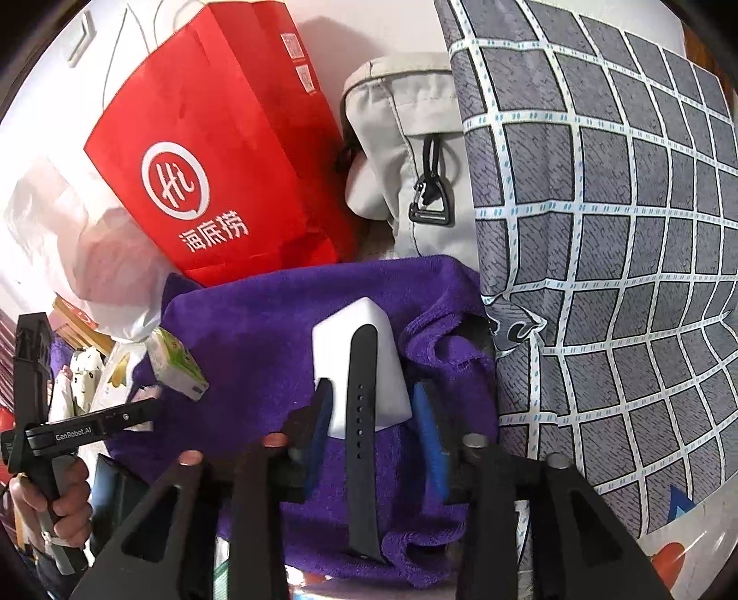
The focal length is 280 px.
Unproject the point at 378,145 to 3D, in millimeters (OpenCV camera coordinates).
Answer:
(2, -119, 176)

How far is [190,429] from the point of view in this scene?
207mm

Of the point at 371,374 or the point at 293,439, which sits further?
the point at 371,374

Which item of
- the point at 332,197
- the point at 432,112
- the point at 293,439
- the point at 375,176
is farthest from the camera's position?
the point at 332,197

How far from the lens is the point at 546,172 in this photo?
0.322 feet

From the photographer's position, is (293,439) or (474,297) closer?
(293,439)

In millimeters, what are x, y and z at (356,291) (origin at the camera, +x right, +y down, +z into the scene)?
(-15, -18, 227)

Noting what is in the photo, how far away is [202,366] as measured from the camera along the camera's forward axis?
0.823 ft

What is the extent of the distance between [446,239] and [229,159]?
0.567 ft

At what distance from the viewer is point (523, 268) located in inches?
4.90

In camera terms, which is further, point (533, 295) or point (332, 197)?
point (332, 197)

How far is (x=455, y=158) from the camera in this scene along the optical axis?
156 millimetres

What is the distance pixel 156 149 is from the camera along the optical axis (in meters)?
0.155

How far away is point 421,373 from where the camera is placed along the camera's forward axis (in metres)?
0.157

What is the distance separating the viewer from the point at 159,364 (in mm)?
196

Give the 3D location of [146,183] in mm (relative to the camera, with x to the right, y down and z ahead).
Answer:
(-217, -125, 183)

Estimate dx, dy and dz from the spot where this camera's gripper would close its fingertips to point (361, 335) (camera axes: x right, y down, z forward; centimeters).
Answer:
(-0.9, -2.4, 3.7)

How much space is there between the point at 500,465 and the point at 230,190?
24.3 centimetres

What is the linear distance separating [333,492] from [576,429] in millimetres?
148

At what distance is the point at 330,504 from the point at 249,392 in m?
0.116

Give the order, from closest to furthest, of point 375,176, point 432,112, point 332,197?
1. point 432,112
2. point 375,176
3. point 332,197

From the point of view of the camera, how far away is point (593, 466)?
99mm

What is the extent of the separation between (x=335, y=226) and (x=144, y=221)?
22.5 cm

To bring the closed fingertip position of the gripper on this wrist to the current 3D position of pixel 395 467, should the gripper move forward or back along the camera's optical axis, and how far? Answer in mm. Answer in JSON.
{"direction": "forward", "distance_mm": 21}

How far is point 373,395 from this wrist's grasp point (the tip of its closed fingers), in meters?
0.012

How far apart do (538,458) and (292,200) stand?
0.229 metres

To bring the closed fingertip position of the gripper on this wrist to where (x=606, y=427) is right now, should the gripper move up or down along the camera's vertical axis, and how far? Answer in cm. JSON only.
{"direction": "down", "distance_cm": 2.6}
